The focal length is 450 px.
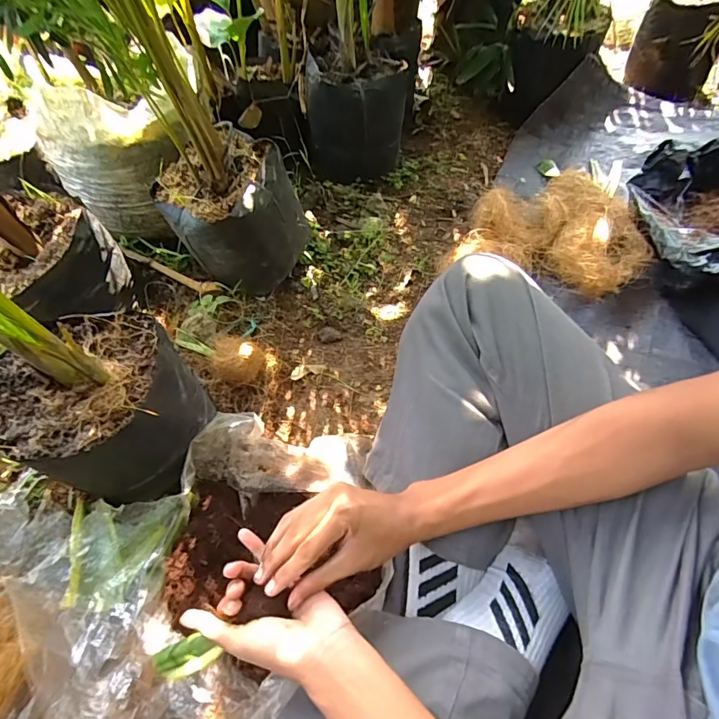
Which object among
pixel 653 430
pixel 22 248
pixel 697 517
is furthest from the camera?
pixel 22 248

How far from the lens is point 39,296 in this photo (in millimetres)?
599

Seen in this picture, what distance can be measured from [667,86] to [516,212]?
0.682 m

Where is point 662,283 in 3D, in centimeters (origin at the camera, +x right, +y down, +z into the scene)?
(49.3, -12.4, 73.1)

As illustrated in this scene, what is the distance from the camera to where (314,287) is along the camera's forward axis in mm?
784

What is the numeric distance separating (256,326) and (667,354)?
64.8 cm

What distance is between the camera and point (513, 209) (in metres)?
0.812

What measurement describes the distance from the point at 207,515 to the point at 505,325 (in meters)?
0.421

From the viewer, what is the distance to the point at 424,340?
50.6 cm

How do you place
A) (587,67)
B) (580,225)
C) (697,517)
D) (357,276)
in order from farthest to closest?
(587,67) > (357,276) > (580,225) > (697,517)

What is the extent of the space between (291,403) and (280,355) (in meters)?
0.085

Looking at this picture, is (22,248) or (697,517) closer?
(697,517)

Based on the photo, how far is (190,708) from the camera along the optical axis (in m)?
0.442

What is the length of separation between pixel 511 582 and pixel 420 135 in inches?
36.68

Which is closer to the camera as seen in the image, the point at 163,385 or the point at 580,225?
the point at 163,385

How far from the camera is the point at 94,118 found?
0.651m

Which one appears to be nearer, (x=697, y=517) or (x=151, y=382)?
(x=697, y=517)

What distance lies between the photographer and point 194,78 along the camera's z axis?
28.65 inches

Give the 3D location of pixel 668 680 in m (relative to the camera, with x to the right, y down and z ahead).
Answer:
(0.231, 0.240, 0.336)

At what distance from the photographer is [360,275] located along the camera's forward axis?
0.816 meters

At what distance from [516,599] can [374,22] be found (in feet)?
3.443

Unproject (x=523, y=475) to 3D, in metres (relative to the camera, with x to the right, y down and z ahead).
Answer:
(0.151, 0.107, 0.414)

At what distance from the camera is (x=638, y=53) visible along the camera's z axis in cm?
108.4
